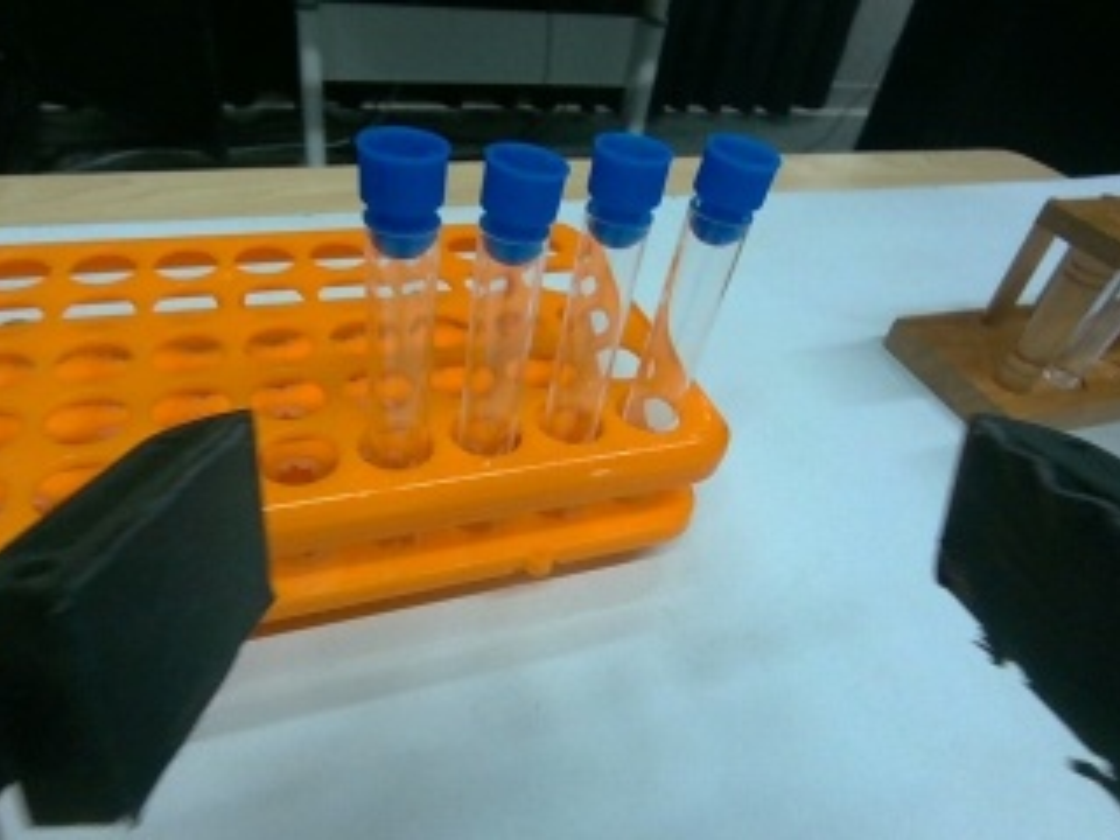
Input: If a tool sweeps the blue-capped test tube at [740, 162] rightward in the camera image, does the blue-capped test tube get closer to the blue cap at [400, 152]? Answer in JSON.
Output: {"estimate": "no"}
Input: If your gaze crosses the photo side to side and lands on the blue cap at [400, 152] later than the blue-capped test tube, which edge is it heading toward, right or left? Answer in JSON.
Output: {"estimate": "left"}
